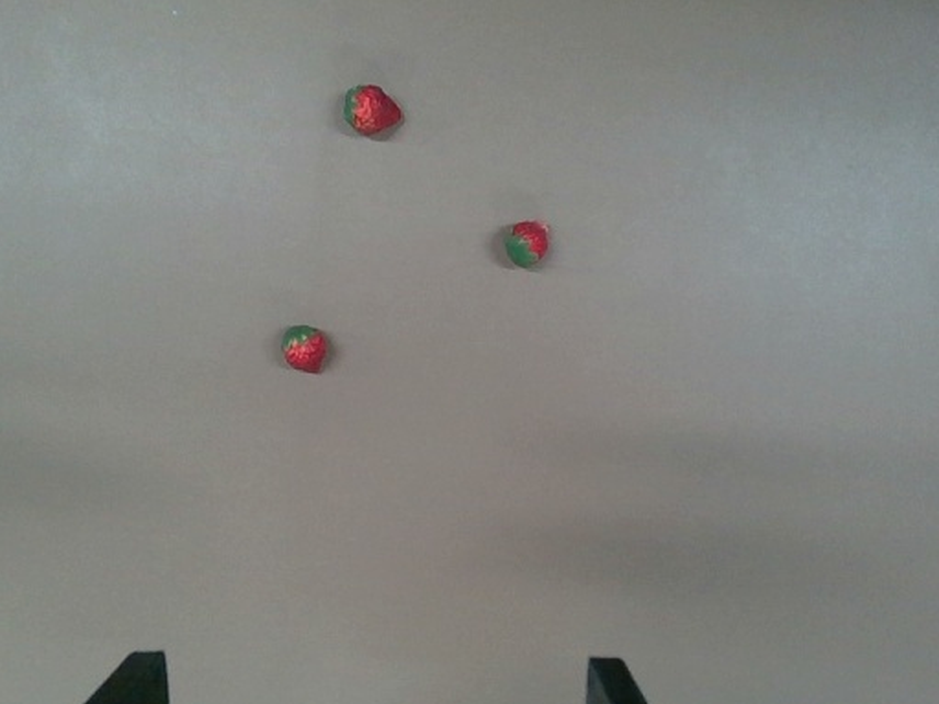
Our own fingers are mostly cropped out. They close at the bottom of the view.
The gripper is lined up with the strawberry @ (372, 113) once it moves 1.0 inches to the left and 8.9 inches up.
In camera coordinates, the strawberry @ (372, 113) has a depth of 19.3 inches.
